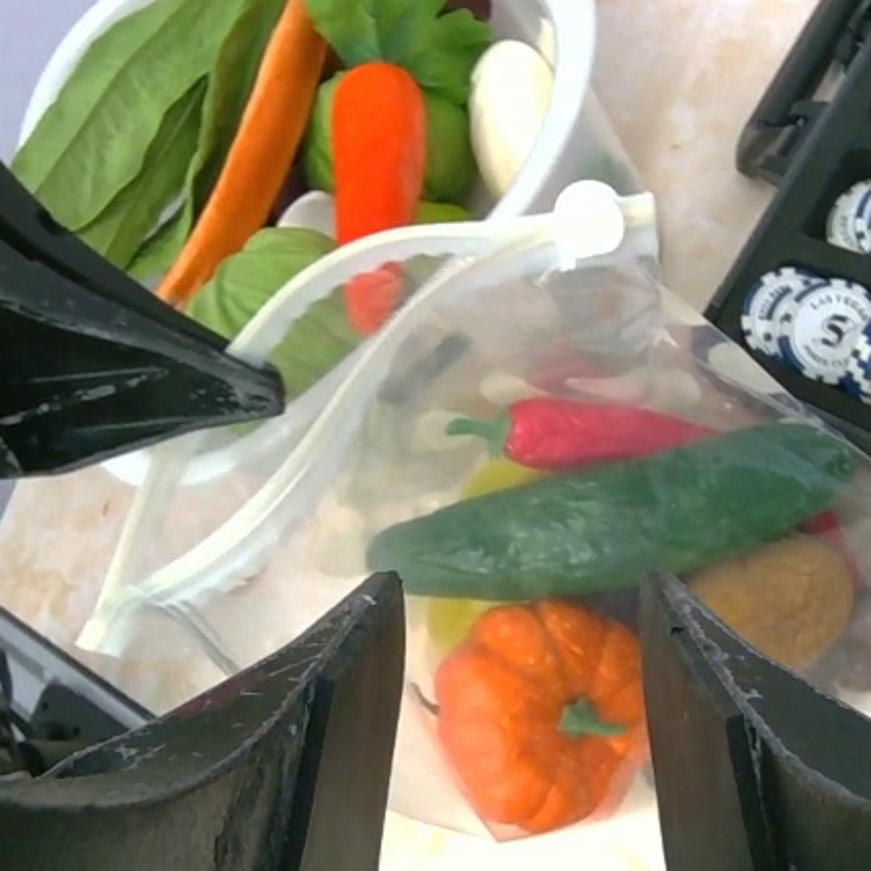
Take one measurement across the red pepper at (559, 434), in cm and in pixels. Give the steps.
True size ≈ 8.9 cm
Endpoints: (449, 434), (712, 434)
Size in pixels = 712 − 449 = 263 px
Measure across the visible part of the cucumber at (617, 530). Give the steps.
True size ≈ 4.0 cm
Endpoints: (602, 468), (631, 585)
Size in pixels = √((631 − 602)² + (585 − 468)²) = 121 px
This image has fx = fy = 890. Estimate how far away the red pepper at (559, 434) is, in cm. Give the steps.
Depth = focal length × true size ÷ size in pixels = 890 × 8.9 ÷ 263 = 30.1 cm
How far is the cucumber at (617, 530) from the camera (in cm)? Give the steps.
Depth = focal length × true size ÷ size in pixels = 890 × 4.0 ÷ 121 = 29.4 cm
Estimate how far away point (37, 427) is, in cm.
24.4
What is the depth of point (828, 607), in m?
0.300
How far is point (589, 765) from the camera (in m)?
0.288
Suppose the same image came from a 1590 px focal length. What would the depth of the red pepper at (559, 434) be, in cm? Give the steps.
Depth = focal length × true size ÷ size in pixels = 1590 × 8.9 ÷ 263 = 53.8 cm
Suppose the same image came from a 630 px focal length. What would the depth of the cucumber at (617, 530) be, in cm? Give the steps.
Depth = focal length × true size ÷ size in pixels = 630 × 4.0 ÷ 121 = 20.8 cm
